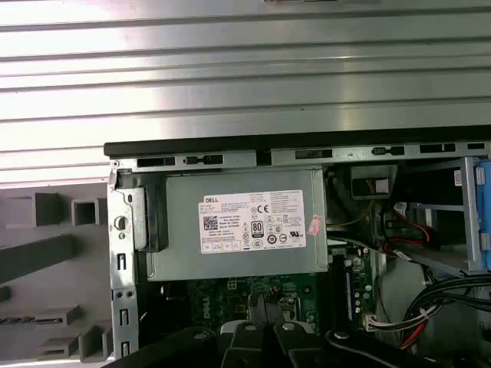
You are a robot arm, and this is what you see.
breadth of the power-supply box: 7.6 cm
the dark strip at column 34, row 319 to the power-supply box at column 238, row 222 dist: 29.9 cm
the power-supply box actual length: 11.4 cm
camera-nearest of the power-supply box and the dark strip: the power-supply box
